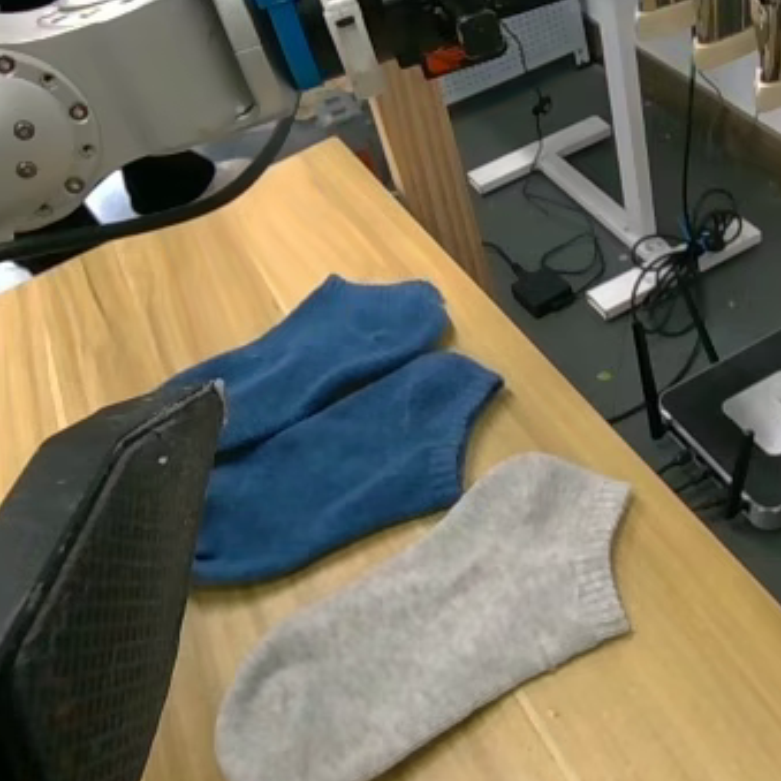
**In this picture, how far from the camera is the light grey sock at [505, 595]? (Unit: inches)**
About 14.1 in from the camera.

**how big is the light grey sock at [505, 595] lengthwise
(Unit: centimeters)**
I make the light grey sock at [505, 595] about 18.2 cm.

